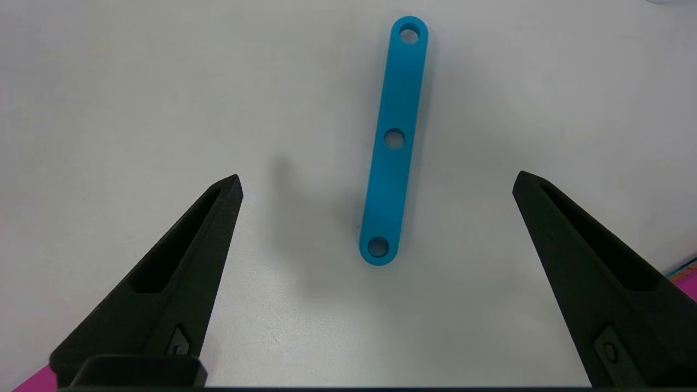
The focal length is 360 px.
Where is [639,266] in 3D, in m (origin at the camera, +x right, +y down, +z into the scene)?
(0.067, 0.015, 0.082)

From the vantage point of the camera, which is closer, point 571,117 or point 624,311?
point 624,311

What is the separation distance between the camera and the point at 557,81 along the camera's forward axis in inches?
6.93

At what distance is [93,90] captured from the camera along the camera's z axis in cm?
17.2

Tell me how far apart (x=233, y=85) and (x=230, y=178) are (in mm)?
73

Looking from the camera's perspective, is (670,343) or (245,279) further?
(245,279)

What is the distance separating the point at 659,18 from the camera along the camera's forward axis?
17.9cm

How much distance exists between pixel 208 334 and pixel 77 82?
139mm

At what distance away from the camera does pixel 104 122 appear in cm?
17.1

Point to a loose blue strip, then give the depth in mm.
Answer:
(392,141), 167 mm

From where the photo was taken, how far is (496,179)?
0.17 m

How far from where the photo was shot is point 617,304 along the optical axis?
3.00 inches

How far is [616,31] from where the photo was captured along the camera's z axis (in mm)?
178

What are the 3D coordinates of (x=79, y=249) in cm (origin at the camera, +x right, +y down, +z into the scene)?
(-13.0, 2.3, 16.8)

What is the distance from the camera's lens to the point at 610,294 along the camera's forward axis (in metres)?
0.08

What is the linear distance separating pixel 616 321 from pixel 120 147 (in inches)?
7.92

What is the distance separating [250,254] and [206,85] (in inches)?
3.37

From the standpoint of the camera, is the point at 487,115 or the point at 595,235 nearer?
the point at 595,235
